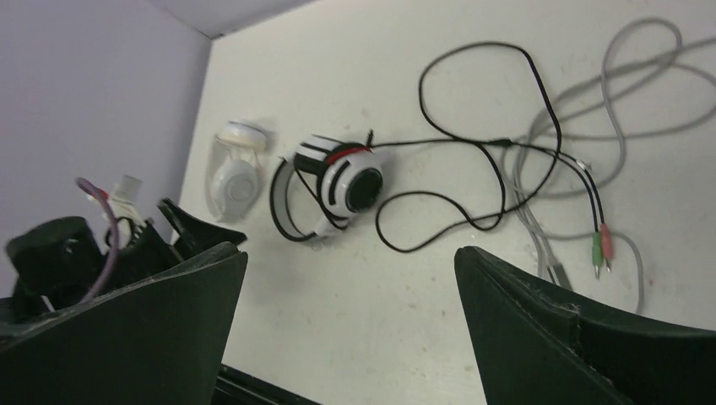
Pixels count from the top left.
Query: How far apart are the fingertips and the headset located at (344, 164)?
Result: Measured from the fingertips, the headset located at (344, 164) is 32.8 centimetres away.
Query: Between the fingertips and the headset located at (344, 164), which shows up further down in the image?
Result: The fingertips are further down in the image.
